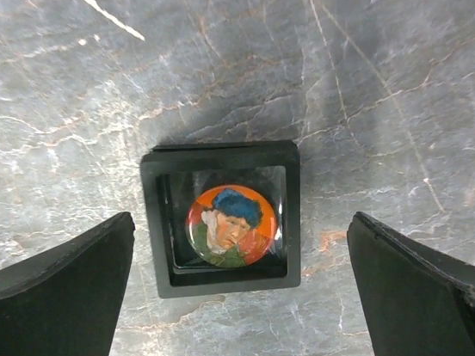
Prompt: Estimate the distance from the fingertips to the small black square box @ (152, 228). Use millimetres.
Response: 46 millimetres

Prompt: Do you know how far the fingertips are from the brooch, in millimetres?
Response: 28 millimetres

